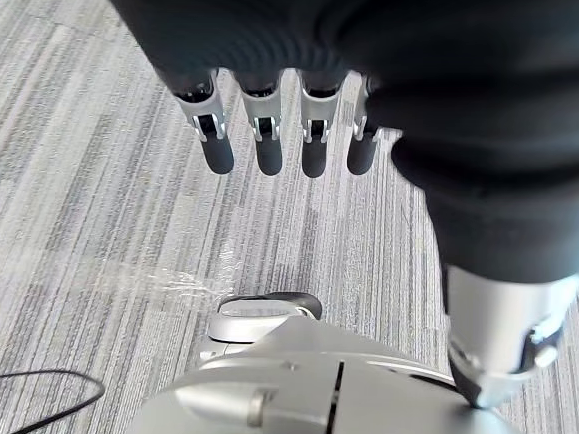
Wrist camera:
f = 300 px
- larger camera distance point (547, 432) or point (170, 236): Point (547, 432).
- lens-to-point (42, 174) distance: 56.4 cm.
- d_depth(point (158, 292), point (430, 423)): 48.9 cm.
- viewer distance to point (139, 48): 68.9 cm.
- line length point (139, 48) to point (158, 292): 52.8 cm.
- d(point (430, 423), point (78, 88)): 77.7 cm.
